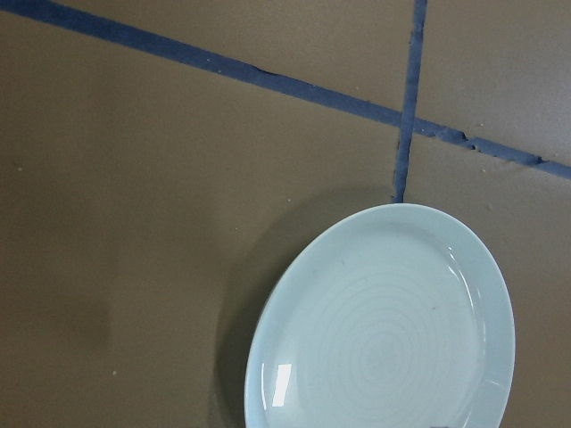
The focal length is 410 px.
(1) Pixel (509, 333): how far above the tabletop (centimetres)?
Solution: 1.8 centimeters
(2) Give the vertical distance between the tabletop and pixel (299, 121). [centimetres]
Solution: 0.0 centimeters
